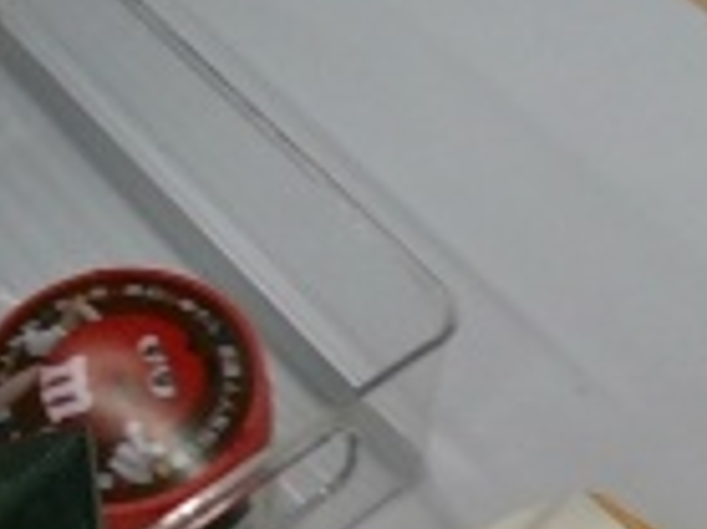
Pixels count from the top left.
* **the spot at pixel (582, 185) observed depth:** 0.396 m
* **lens-to-spot at pixel (144, 312) distance:** 0.261 m
* **the spot at pixel (78, 109) camera distance:** 0.410 m
* **the spot at pixel (582, 373) compared to the spot at pixel (597, 139), nearer:** the spot at pixel (582, 373)
* **point-to-point distance the spot at pixel (231, 2)–the spot at pixel (582, 185):** 0.156 m
